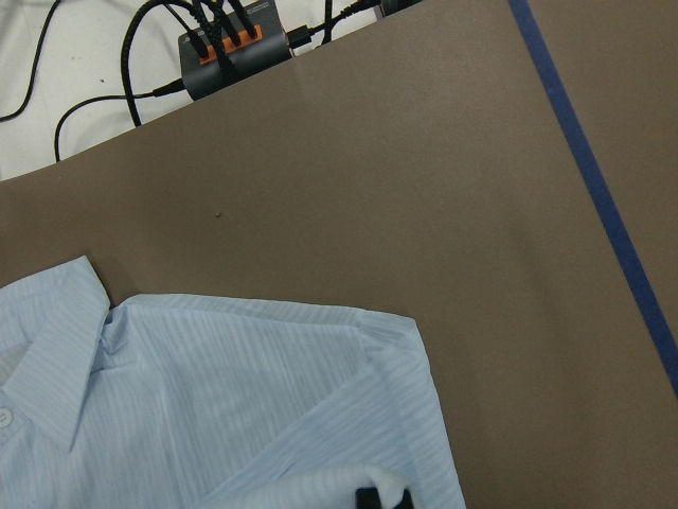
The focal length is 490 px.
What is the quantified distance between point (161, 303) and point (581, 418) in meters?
0.25

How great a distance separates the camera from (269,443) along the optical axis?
0.941 feet

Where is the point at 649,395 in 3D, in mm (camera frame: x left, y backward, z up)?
(-161, -253, -74)

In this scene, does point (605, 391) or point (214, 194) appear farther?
point (214, 194)

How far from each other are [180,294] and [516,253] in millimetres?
205

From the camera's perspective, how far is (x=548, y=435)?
26.0cm

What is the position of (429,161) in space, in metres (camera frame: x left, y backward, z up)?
(-0.053, -0.291, 0.054)

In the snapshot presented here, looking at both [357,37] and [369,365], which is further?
[357,37]

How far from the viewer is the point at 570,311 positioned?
0.872ft

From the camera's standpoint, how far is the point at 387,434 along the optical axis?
269 mm

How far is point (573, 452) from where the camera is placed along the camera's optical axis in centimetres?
25.7

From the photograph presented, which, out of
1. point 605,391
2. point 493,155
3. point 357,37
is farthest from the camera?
point 357,37

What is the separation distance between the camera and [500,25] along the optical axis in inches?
11.51

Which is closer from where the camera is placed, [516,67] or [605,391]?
[605,391]

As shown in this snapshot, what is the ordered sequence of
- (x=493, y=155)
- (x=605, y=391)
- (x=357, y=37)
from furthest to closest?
(x=357, y=37) > (x=493, y=155) > (x=605, y=391)

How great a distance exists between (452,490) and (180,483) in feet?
0.53

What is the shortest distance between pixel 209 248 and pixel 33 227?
13.1cm

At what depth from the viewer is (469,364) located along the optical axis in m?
0.27

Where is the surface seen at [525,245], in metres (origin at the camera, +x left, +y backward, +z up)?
(-0.104, -0.274, 0.004)

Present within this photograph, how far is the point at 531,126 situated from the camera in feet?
0.93

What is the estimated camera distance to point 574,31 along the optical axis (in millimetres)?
283

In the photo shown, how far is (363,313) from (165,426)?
141 mm

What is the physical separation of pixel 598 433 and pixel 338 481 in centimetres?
16.1
